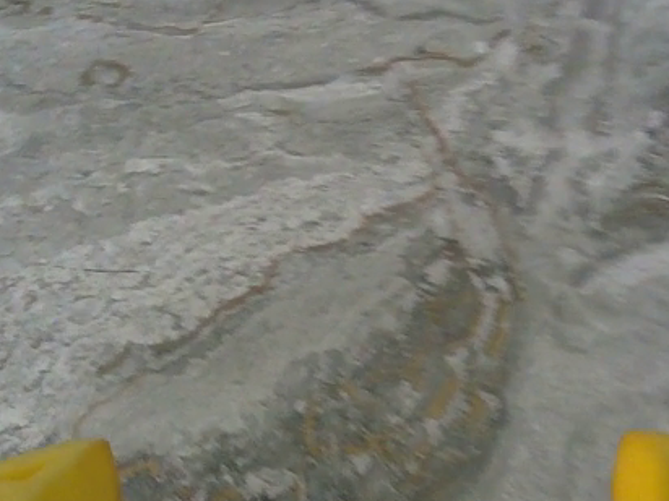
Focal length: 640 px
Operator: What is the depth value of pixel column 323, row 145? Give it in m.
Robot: 0.196 metres
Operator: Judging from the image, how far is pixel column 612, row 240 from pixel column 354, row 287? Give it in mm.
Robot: 81 millimetres
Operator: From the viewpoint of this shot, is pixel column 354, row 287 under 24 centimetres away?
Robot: Yep
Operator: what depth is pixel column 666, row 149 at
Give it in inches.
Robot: 8.0 inches
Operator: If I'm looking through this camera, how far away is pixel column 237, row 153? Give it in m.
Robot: 0.193 metres
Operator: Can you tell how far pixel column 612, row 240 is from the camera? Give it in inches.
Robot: 7.5 inches
